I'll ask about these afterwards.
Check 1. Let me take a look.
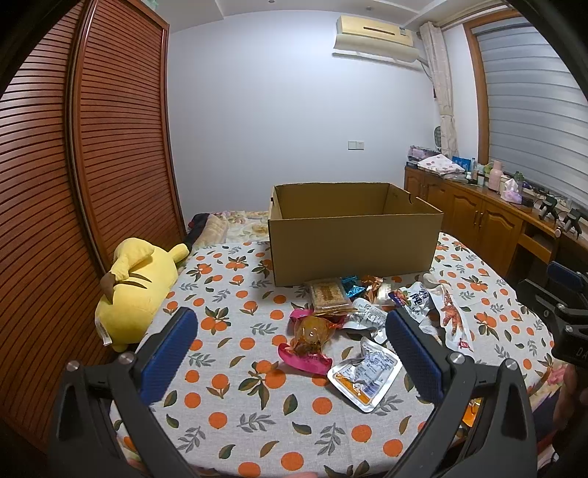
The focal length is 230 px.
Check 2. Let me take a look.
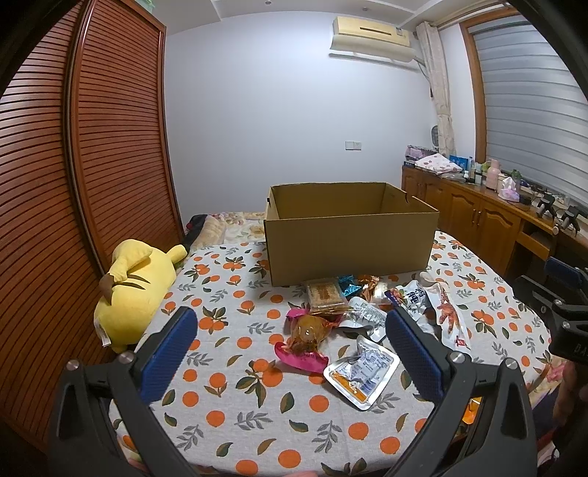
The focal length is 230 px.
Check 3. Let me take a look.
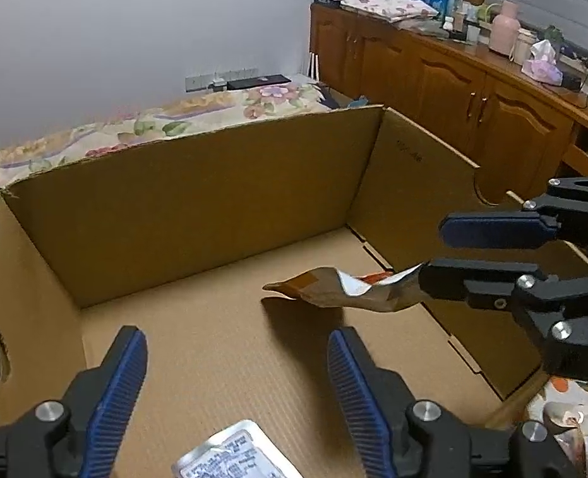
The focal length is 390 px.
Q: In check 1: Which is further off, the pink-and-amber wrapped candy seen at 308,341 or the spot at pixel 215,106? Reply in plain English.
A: Of the pink-and-amber wrapped candy seen at 308,341 and the spot at pixel 215,106, the more remote from the camera is the spot at pixel 215,106.
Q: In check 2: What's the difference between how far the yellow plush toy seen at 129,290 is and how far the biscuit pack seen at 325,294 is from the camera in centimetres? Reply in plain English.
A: Along the optical axis, the yellow plush toy seen at 129,290 is offset behind the biscuit pack seen at 325,294 by 11.9 centimeters.
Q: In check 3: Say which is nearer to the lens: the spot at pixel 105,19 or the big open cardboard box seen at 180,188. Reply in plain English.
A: Depth-wise, of the spot at pixel 105,19 and the big open cardboard box seen at 180,188, the nearer is the big open cardboard box seen at 180,188.
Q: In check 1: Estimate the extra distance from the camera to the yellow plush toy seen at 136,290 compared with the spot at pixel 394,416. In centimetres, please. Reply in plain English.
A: Subtracting the depth of the spot at pixel 394,416 from that of the yellow plush toy seen at 136,290 gives 28.3 centimeters.
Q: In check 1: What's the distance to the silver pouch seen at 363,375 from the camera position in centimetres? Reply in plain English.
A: The camera is separated from the silver pouch seen at 363,375 by 20.3 centimeters.
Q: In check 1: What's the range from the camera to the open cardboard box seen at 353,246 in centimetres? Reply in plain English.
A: Looking through the camera, the open cardboard box seen at 353,246 is about 34.7 centimeters away.
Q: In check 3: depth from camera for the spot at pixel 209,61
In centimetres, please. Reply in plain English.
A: The spot at pixel 209,61 appears at a camera distance of 185.8 centimeters.
